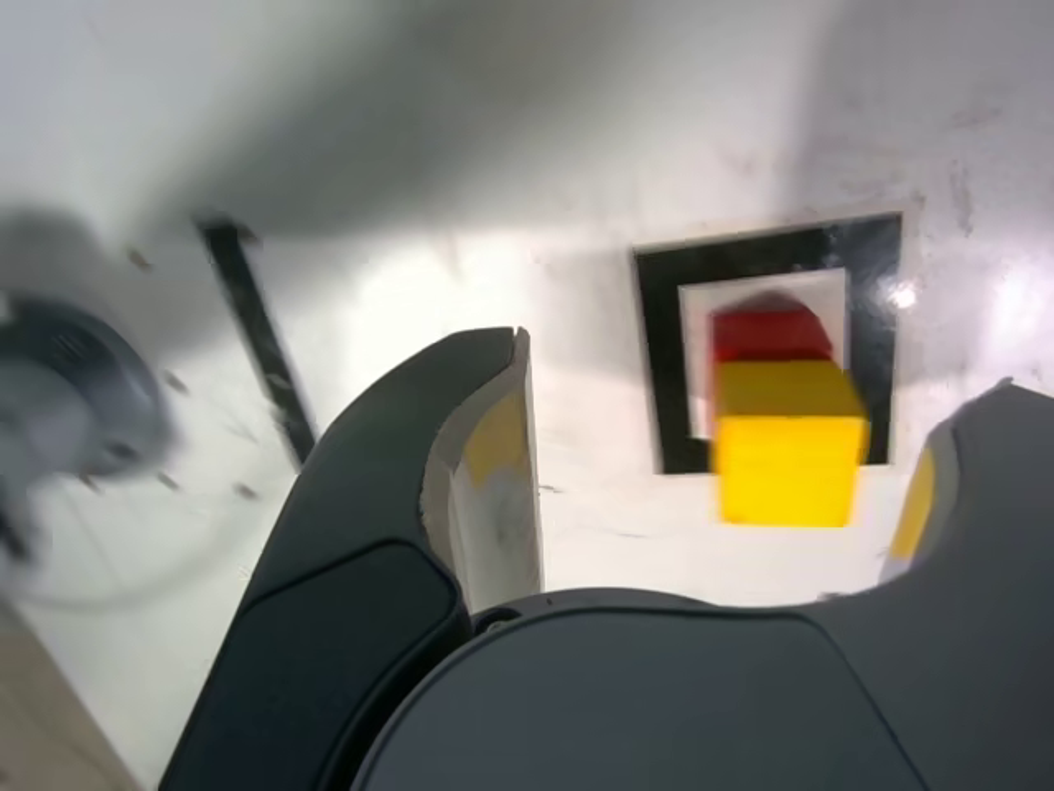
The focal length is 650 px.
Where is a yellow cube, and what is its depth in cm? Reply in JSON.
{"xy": [788, 419], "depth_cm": 18.5}
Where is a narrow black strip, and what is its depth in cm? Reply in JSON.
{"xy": [221, 234], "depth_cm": 29.0}
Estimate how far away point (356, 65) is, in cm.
24.4
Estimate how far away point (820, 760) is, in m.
0.05
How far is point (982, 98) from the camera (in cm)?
20.7
